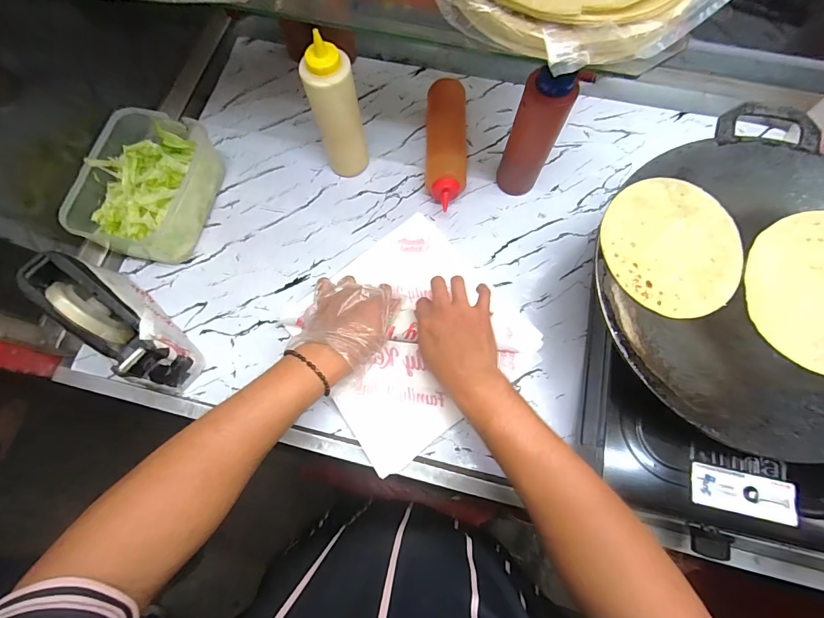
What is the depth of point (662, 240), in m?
0.41
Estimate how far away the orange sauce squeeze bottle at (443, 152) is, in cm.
59.2
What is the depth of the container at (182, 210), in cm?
55.4
